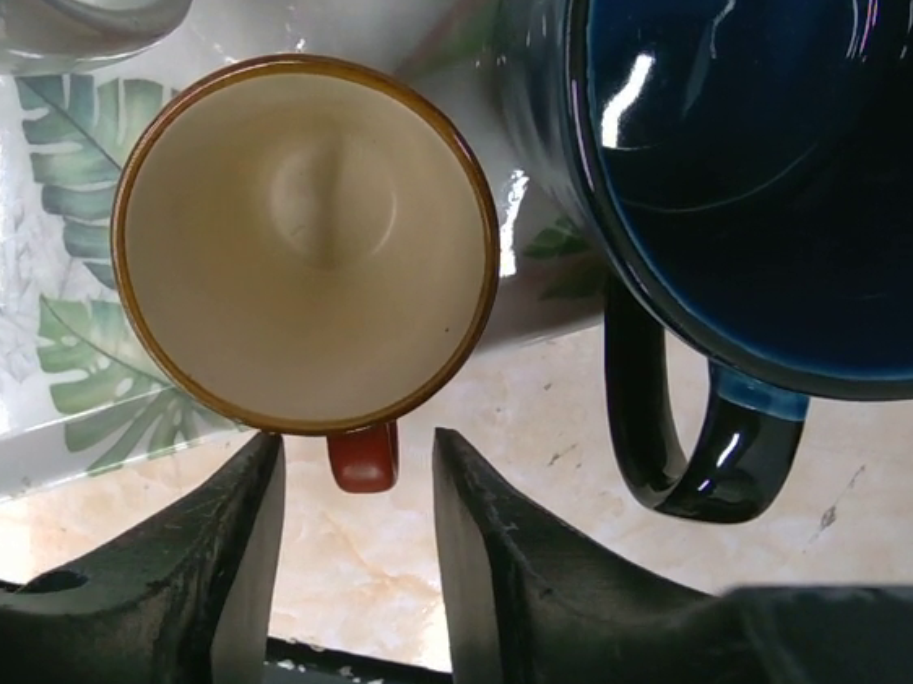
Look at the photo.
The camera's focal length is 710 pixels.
- Scanning upward from the bottom edge of the image, which of the orange handle or the mug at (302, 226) do you hit first?
[A] the orange handle [B] the mug
- [A]
- Suppose the wrist-camera picture is spun 180 degrees. Of the mug or the orange handle, which ends up closer to the image's top?
[A] the mug [B] the orange handle
- [B]
- If I poke the mug on its left side, will it slide toward the centre of the photo?
[A] yes [B] no
- [A]
